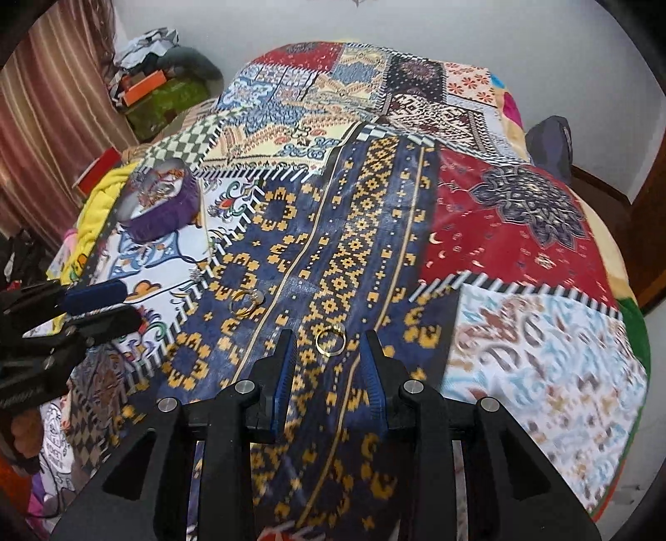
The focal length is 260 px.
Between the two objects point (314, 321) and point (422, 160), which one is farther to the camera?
point (422, 160)

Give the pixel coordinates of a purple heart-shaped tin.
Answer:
(162, 200)

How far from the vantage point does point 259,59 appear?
508mm

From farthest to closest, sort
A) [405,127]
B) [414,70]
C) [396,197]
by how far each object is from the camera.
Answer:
[414,70], [405,127], [396,197]

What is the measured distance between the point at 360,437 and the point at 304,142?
0.832ft

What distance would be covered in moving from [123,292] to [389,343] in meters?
0.182

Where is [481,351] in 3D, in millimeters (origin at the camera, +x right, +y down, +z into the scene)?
(68, 33, 93)

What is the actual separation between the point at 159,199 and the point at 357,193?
0.200 metres

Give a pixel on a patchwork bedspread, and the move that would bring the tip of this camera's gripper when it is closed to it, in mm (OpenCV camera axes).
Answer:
(520, 233), offset (125, -63, -1)

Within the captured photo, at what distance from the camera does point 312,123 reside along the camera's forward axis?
249 mm

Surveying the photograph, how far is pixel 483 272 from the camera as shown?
0.398 feet

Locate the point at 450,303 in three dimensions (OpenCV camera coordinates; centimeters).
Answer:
(6.3, 1.4, 11.8)

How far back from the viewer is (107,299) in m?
0.133

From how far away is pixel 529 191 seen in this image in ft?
0.479

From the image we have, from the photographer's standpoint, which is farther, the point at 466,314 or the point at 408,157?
the point at 408,157

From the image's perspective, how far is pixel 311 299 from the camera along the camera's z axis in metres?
0.169

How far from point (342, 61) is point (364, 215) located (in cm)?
60.5

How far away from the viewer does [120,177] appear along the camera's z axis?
42.3 cm

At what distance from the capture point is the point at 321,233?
202mm
